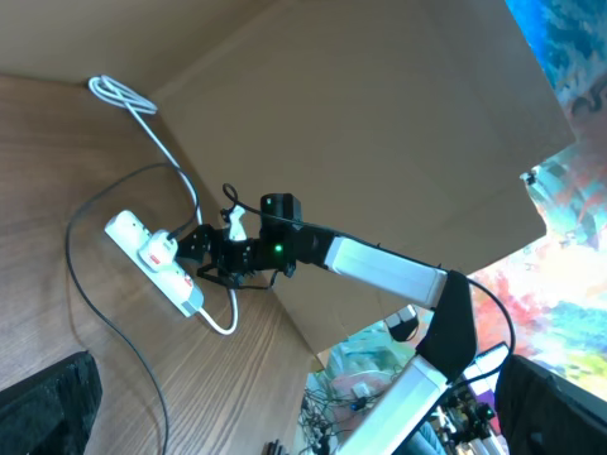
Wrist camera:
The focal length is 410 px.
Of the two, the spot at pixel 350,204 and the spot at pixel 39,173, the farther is the spot at pixel 350,204.
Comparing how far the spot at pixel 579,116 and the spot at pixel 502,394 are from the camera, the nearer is the spot at pixel 502,394.
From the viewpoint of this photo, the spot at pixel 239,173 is 1.009 m away.
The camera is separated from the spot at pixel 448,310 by 0.523 m.
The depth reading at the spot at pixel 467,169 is 0.927 m.
